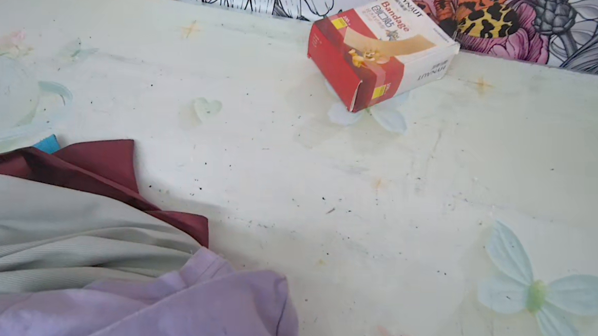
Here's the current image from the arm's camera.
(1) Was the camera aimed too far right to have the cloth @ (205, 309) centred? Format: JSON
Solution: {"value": "yes"}
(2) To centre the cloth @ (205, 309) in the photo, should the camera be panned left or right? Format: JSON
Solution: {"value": "left"}
